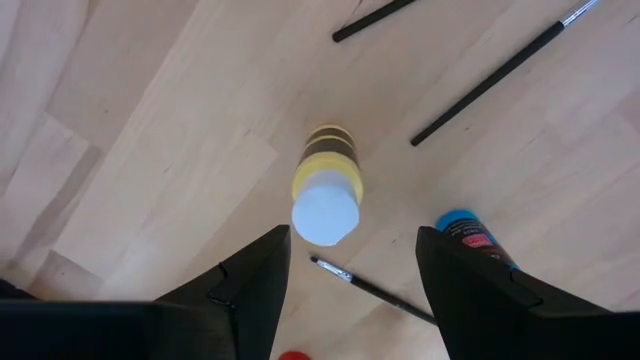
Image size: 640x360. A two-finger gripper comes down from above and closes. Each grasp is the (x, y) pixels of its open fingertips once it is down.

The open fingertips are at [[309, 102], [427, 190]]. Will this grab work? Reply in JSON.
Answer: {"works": false, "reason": "slips"}

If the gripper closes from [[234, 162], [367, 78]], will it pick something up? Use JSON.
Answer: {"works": false, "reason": "misses"}

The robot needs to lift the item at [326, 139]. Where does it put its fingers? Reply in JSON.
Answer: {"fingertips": [[271, 177], [384, 187]]}

